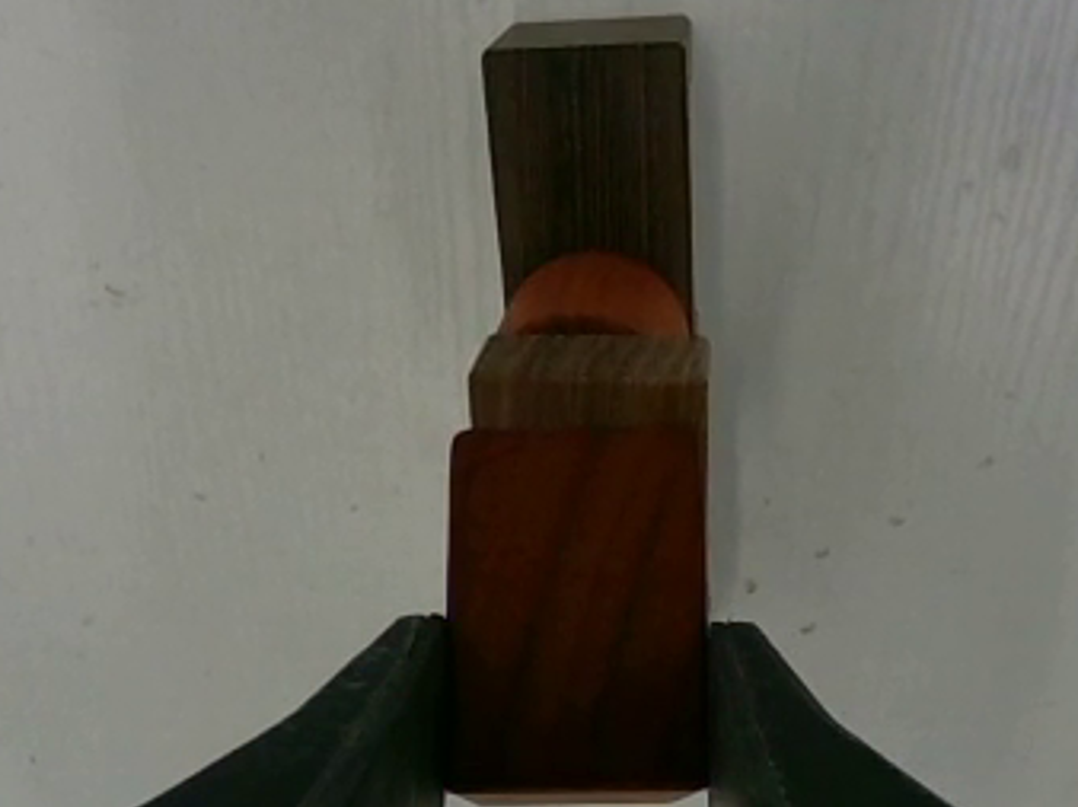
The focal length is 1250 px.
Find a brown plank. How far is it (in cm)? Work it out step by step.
Location: (585, 94)
Endpoints: (491, 170), (685, 167)
Apparent size = sqrt((685 - 491)^2 + (170 - 167)^2) = 194 px
Actual size ≈ 3.0 cm
Depth = focal length * actual size / apparent size = 1250 * 3.0 / 194 = 19.3 cm
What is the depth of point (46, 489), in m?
0.256
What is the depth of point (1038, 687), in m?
0.264
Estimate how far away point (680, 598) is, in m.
0.144
